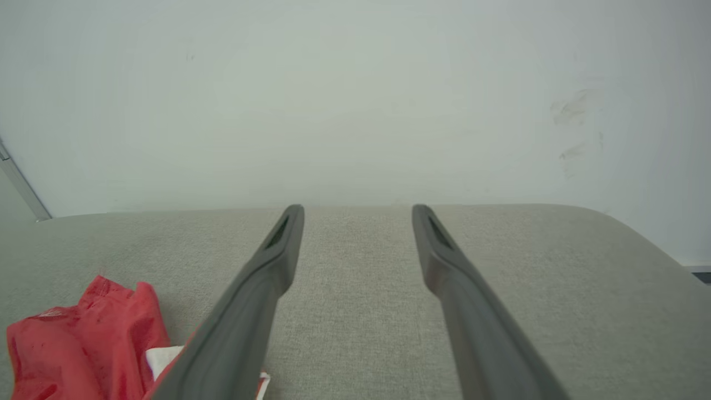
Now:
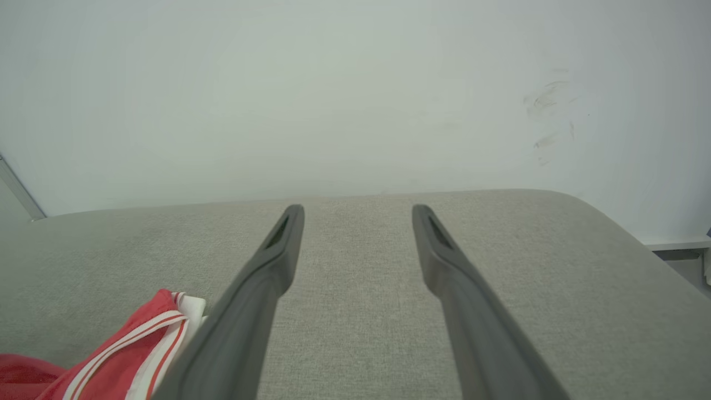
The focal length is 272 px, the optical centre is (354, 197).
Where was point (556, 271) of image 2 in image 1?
[598, 302]
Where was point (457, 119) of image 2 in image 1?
[478, 127]
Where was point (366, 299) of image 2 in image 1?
[381, 329]
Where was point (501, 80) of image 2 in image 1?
[526, 87]
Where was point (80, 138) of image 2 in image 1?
[87, 138]
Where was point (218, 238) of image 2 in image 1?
[219, 249]
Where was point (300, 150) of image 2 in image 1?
[310, 156]
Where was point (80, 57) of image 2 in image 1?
[89, 56]
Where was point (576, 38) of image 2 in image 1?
[608, 43]
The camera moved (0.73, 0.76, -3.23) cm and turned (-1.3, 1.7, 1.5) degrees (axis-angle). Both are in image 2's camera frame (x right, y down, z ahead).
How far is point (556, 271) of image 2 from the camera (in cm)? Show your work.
Same point in image 1: (598, 302)
Lens distortion: too large to triangulate
Estimated depth ≈ 29.5 cm
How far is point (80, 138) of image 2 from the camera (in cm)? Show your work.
Same point in image 1: (87, 138)
Lens distortion: too large to triangulate
Estimated depth ≈ 64.3 cm
